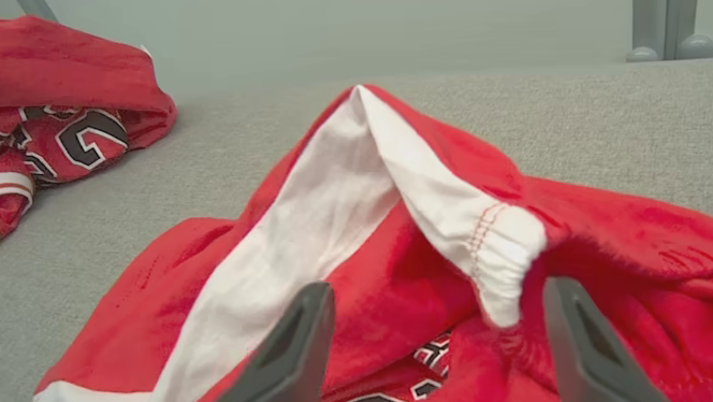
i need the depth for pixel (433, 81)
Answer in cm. approximately 38 cm
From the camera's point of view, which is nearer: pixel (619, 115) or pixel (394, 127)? pixel (394, 127)
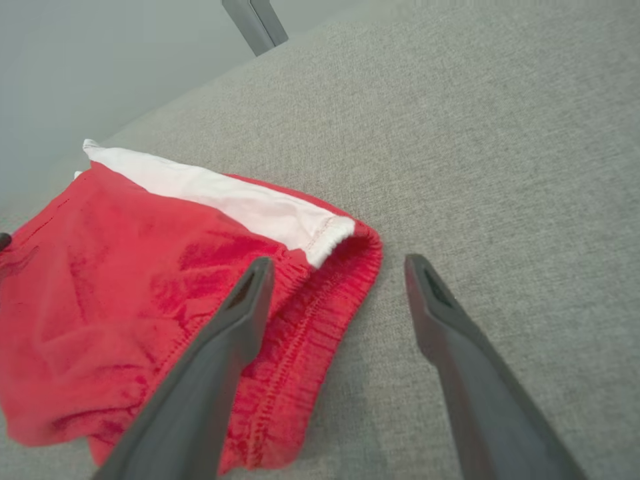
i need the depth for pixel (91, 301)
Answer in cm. approximately 20 cm
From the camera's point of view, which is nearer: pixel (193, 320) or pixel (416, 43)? pixel (193, 320)
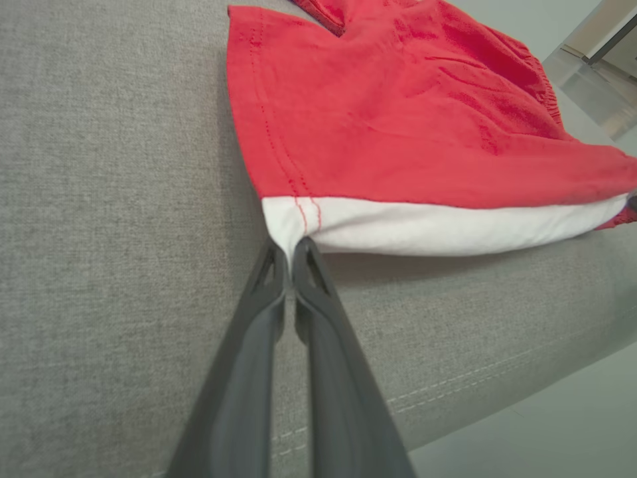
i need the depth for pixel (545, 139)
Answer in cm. approximately 25 cm
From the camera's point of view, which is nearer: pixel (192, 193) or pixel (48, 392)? pixel (48, 392)
